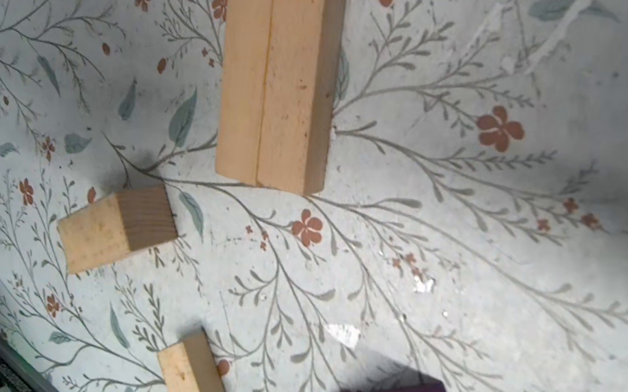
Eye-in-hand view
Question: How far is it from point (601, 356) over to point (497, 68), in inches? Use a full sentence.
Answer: The actual distance between point (601, 356) and point (497, 68) is close to 3.6 inches.

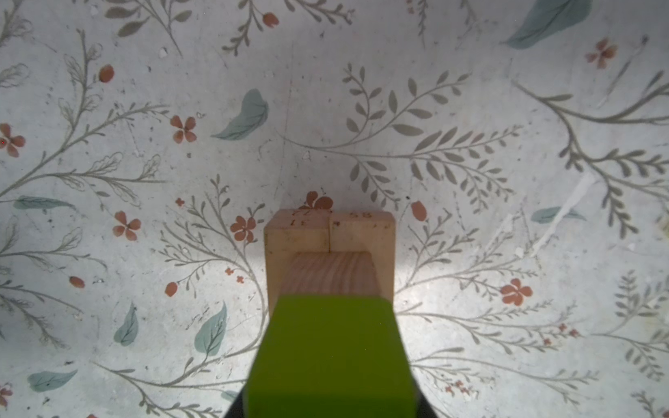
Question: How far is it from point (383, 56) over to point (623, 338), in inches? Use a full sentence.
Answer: The actual distance between point (383, 56) and point (623, 338) is close to 6.9 inches.

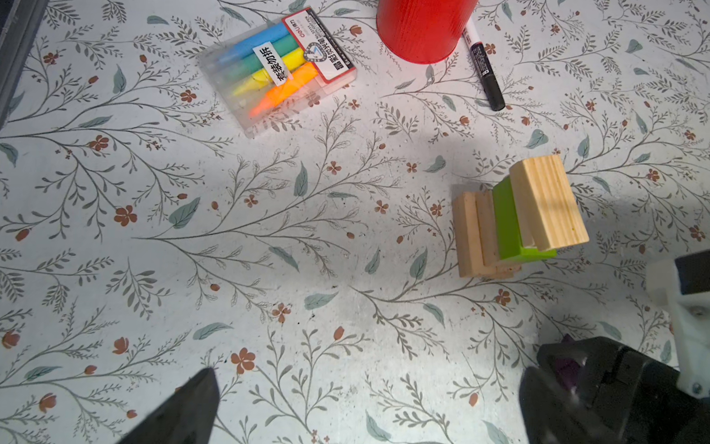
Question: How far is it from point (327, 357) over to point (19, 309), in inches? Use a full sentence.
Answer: The actual distance between point (327, 357) and point (19, 309) is close to 10.0 inches.

